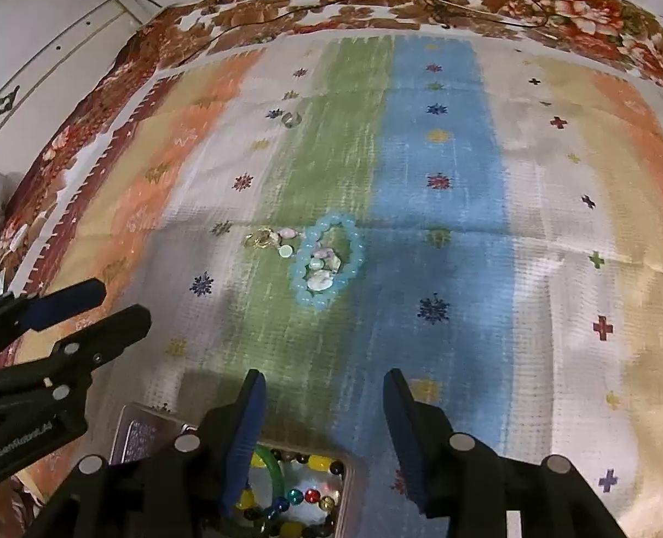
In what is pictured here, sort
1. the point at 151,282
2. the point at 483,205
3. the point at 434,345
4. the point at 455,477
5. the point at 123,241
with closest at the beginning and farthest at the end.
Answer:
1. the point at 455,477
2. the point at 434,345
3. the point at 483,205
4. the point at 151,282
5. the point at 123,241

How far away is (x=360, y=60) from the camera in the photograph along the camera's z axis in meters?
0.421

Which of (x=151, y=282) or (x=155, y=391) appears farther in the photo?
(x=151, y=282)

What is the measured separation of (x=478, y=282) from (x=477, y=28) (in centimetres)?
52.1

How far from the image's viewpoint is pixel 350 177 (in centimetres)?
30.3

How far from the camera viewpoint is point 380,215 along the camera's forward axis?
0.900ft

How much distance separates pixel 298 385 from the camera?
22.0cm

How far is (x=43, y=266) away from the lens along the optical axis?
35.6 cm

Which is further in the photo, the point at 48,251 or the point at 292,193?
the point at 48,251

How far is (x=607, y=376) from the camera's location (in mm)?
171

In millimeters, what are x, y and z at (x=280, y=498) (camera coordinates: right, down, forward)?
(-31, 141, 171)

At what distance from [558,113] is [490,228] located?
218 millimetres

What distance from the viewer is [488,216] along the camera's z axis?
25.2 centimetres

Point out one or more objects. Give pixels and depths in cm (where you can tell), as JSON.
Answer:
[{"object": "metal box", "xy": [346, 519], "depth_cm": 11.8}, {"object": "multicoloured bead bracelet", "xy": [305, 496]}, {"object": "clear ring", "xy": [292, 119]}, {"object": "light blue bead bracelet", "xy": [327, 264]}, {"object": "green bangle", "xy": [272, 469]}]

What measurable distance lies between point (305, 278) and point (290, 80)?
0.330 metres

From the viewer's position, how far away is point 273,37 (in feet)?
1.752

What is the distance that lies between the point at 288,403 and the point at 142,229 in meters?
0.255

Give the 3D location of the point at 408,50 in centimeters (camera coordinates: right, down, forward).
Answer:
(11.5, -33.3, 42.0)
